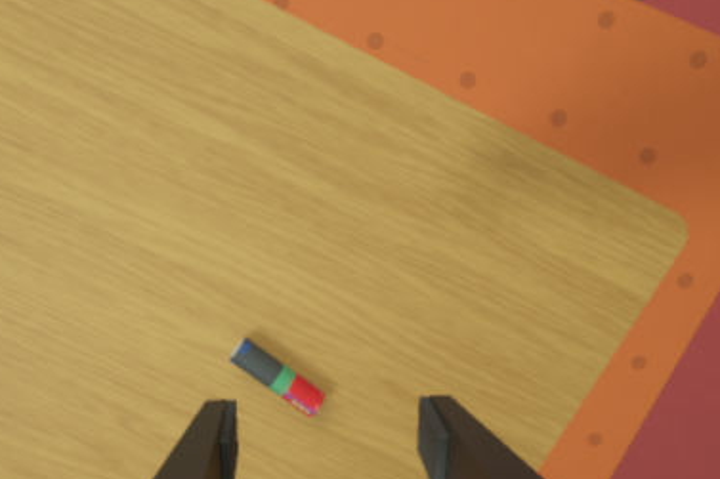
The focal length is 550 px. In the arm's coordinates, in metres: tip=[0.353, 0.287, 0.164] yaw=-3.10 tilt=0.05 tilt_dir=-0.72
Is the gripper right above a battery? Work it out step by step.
Battery: at (277, 376)
Where the gripper would land: (317, 290)
Error right in the picture ≈ -0.020 m
Error up in the picture ≈ -0.039 m
Picture right, in the arm's axes = (cos(yaw), sin(yaw)) = (cos(-3.10), sin(-3.10)) = (-0.999, -0.042)
Picture up, in the arm's axes = (-sin(yaw), cos(yaw)) = (0.042, -0.999)
Move = error right × picture right + error up × picture up = -0.020 × (-0.999, -0.042) + (-0.039) × (0.042, -0.999) = (0.018, 0.040) m
Goal = tip + move = (0.353, 0.287) + (0.018, 0.040) = (0.371, 0.327) m
Length of the move = √(0.018² + 0.040²) = 0.044 m
Lined up (within 0.02 m)? 0.044 ≥ 0.02, so no
